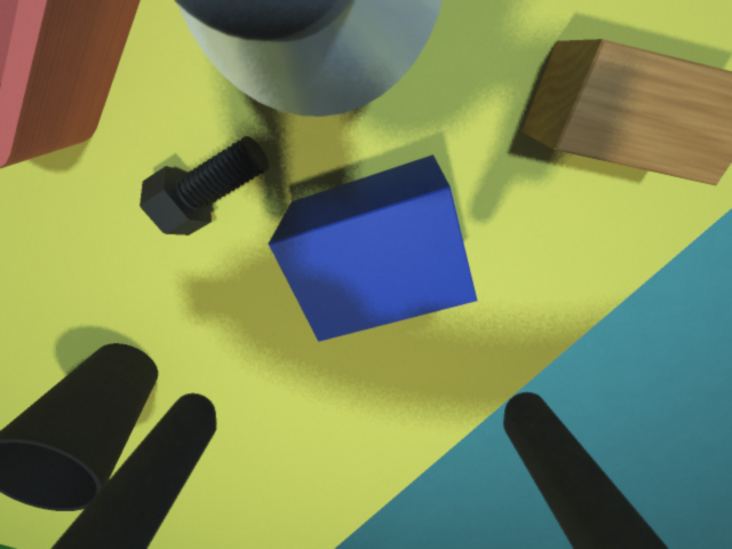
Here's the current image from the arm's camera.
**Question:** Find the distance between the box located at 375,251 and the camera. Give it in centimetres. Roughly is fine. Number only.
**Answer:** 18

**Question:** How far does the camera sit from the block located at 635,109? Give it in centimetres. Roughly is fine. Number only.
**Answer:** 16

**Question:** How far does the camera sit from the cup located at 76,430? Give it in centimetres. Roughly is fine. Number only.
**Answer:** 22

